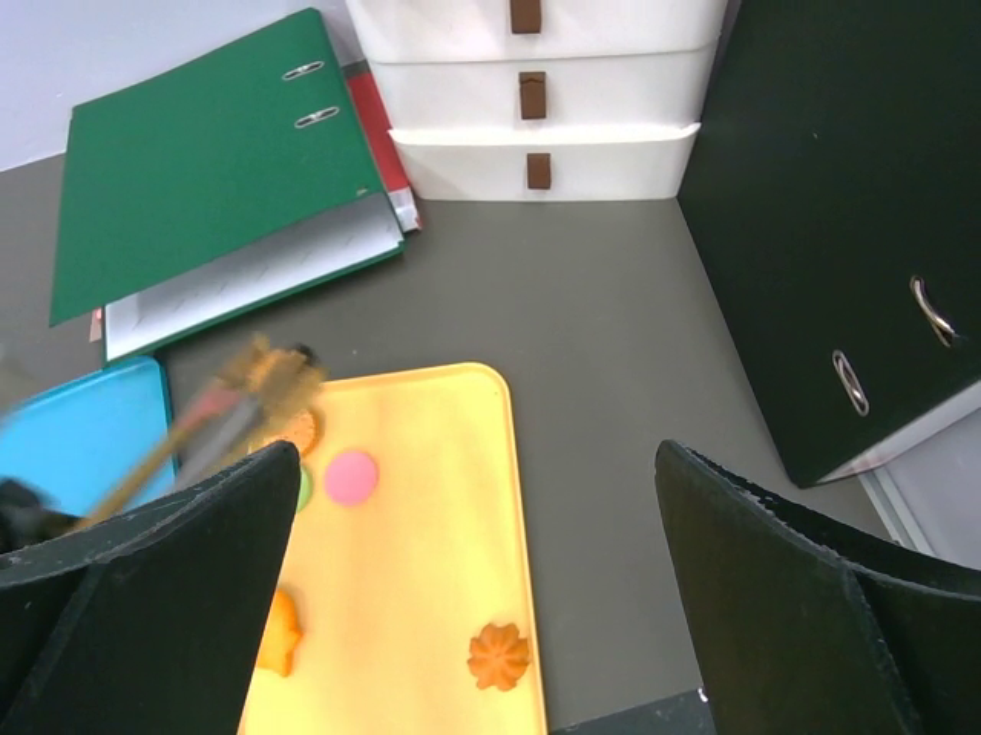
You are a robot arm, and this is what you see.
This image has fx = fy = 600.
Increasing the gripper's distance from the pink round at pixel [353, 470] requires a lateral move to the right.
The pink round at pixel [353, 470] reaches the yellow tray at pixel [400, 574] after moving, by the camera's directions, 1.7 inches right, 2.9 inches down and 1.4 inches back.
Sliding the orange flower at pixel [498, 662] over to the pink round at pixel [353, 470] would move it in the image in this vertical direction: up.
